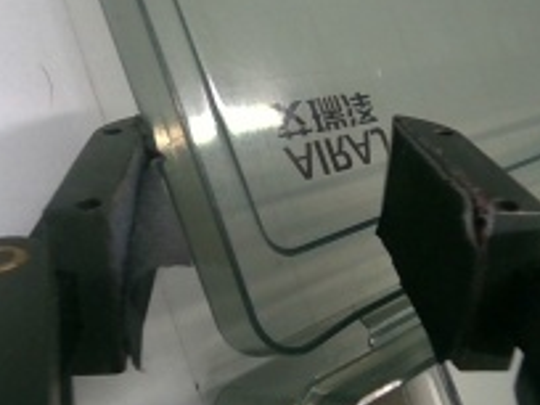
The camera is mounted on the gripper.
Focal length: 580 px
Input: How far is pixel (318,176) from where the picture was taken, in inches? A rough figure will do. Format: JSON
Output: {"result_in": 5}
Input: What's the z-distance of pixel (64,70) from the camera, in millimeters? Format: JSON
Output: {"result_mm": 112}
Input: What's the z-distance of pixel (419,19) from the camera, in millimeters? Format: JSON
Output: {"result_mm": 168}
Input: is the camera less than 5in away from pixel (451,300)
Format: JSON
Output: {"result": true}
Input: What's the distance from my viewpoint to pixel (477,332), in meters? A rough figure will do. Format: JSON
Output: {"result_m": 0.08}
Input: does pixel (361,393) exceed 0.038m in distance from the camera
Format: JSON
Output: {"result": true}
